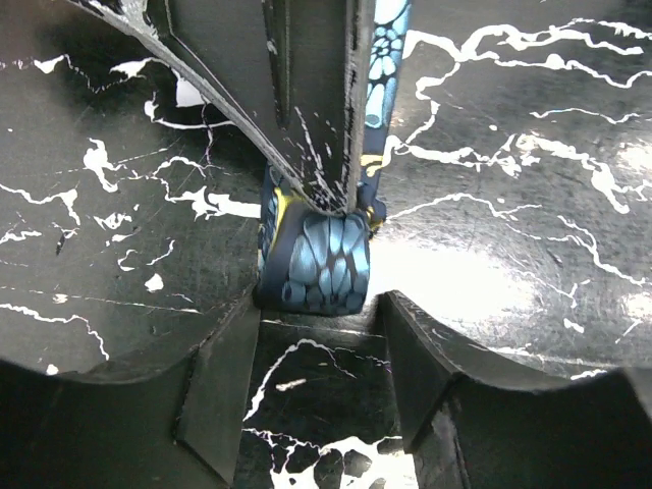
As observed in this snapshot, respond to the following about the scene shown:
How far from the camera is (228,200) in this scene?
0.158 m

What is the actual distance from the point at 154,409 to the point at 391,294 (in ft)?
0.316

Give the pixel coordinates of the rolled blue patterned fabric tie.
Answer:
(316, 270)

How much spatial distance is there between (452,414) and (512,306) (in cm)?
10.0

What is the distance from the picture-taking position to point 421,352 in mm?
96

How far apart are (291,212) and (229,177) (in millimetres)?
44

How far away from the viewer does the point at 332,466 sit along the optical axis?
0.479 ft

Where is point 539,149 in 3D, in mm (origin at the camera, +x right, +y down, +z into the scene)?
(90, -42, 167)

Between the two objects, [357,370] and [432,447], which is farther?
[357,370]

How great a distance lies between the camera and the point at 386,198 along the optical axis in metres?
0.161

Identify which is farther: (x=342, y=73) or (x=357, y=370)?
(x=357, y=370)

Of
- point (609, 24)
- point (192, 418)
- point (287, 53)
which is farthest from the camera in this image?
point (609, 24)

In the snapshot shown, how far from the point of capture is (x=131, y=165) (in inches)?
6.24

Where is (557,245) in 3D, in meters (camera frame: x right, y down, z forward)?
(0.095, -0.001, 0.162)

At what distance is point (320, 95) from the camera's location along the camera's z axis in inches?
4.35

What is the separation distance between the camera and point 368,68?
0.328 ft

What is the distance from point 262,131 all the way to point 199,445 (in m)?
0.085

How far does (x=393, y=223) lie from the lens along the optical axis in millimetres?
160
